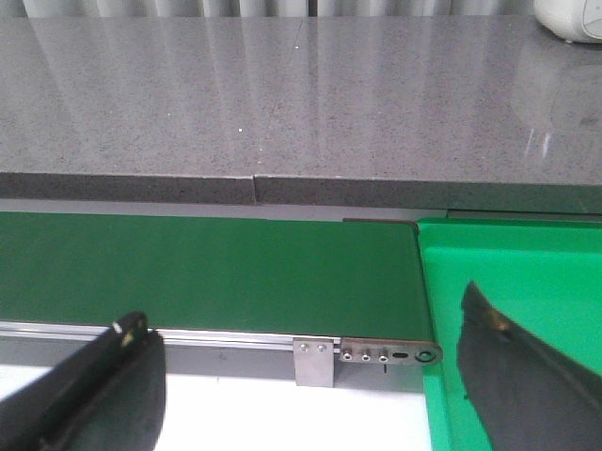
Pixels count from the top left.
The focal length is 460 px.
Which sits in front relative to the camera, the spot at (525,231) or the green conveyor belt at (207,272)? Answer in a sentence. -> The green conveyor belt at (207,272) is closer to the camera.
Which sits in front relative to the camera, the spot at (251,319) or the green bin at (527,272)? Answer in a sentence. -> The spot at (251,319) is closer to the camera.
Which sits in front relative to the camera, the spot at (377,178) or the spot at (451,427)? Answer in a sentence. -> The spot at (451,427) is closer to the camera.
